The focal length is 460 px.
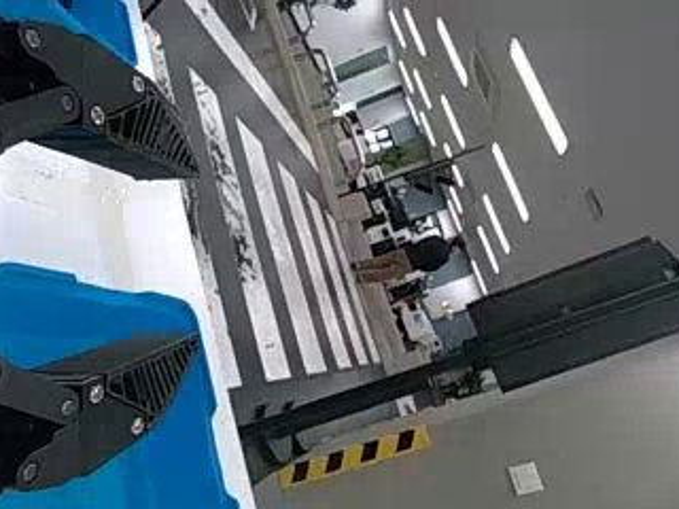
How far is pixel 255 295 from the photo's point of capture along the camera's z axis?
2.945 meters

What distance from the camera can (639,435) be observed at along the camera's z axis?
2021 millimetres

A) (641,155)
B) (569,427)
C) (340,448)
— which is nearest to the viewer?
(569,427)

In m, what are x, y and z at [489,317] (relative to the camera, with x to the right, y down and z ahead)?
(0.546, 0.229, 1.667)

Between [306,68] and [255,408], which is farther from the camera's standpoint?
[306,68]

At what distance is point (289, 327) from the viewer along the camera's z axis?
337.2 cm

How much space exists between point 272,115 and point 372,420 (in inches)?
142.32

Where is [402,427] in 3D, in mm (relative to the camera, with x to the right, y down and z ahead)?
(332, 915, 2427)

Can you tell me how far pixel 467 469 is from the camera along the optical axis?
7.147 feet

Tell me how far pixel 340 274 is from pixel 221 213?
124.45 inches

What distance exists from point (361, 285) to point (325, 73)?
11.241ft

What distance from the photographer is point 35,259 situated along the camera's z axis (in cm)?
42.0

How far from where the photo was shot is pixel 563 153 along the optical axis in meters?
4.368

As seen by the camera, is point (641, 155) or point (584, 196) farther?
point (584, 196)

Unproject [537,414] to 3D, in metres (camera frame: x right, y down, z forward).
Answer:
(0.938, 0.758, 2.147)

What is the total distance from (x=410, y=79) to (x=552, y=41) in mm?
3653

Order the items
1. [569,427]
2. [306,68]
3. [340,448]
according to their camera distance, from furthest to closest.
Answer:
[306,68] → [340,448] → [569,427]

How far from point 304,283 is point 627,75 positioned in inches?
114.23

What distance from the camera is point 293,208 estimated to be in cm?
476.6

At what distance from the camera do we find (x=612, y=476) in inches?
79.45

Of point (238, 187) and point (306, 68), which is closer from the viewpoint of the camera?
point (238, 187)

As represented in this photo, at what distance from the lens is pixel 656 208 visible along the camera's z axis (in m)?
3.198

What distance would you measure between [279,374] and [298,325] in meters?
0.702
